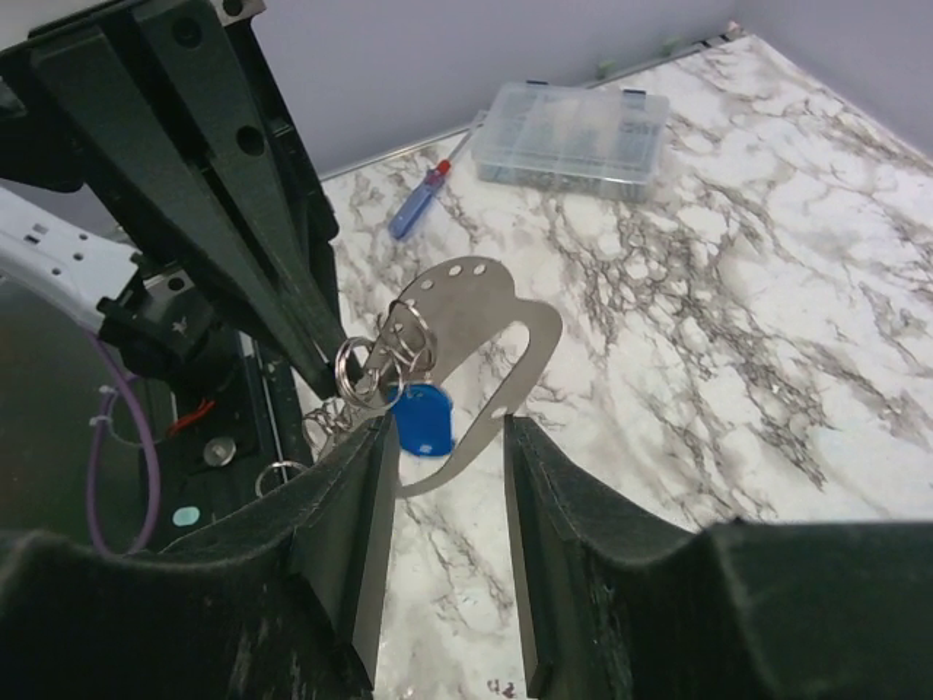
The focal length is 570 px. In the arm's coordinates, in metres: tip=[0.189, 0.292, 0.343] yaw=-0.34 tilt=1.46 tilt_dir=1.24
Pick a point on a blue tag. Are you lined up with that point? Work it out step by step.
Blue tag: pixel (423, 411)
Spot straight below the gripper: (509, 624)
Offset right in the image ≈ -0.012 m
Offset up in the image ≈ 0.020 m
Image right, in the arm's axes = (cos(yaw), sin(yaw)) = (cos(-0.34), sin(-0.34)) = (0.943, -0.333)
Image up, in the arm's axes = (-sin(yaw), cos(yaw)) = (0.333, 0.943)
Move = offset right * image right + offset up * image up = -0.012 * (0.943, -0.333) + 0.020 * (0.333, 0.943) = (-0.005, 0.023) m
New position = tip + move = (0.189, 0.292) + (-0.005, 0.023) = (0.184, 0.315) m
Length of the move = sqrt((-0.005)^2 + 0.023^2) = 0.024 m
Lined up (within 0.02 m)? 0.024 >= 0.02, so no
